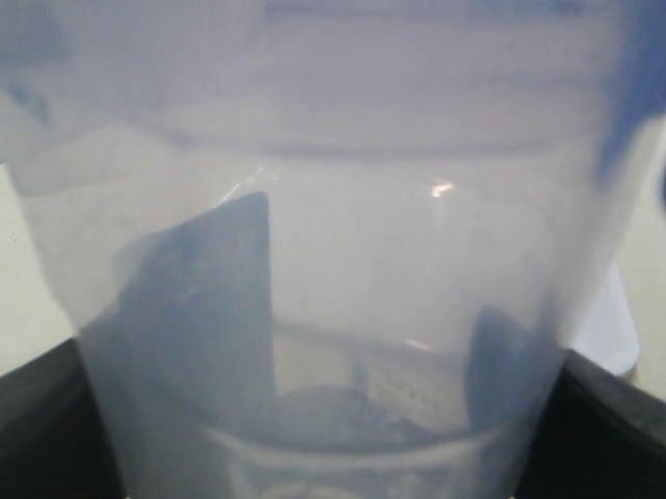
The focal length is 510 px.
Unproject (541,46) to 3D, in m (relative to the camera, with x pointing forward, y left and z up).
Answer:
(0.343, -0.140, 0.120)

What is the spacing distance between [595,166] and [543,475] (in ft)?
0.992

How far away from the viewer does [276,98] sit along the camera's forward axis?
12.54 inches

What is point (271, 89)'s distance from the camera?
0.318m

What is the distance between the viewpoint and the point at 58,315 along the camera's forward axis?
25.9 cm

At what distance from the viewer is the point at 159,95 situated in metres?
0.310

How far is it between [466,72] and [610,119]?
108 mm

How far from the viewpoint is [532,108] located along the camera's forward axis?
34.3cm

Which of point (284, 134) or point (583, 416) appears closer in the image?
point (583, 416)

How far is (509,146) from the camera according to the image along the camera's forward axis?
0.337 metres

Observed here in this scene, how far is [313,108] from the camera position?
321mm

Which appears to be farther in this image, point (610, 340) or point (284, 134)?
point (284, 134)

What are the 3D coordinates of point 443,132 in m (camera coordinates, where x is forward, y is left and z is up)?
(0.331, -0.073, 0.061)

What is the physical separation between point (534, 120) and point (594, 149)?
0.158ft

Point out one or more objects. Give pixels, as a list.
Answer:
- container (343, 261)

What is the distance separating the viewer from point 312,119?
321 millimetres

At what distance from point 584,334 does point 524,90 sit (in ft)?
0.581

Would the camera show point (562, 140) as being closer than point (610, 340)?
No
